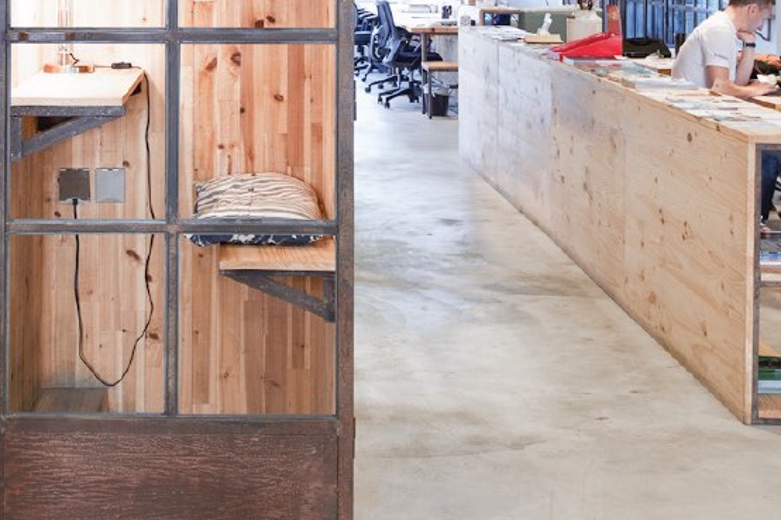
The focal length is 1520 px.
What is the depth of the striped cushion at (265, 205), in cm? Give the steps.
Edges: (193, 210), (321, 210)
Actual size: about 34.7 cm
Size in the image = 321 - 193 = 128 px
Distance from the camera = focal length * actual size / size in the image = 1520 * 34.7 / 128 = 412.1 cm
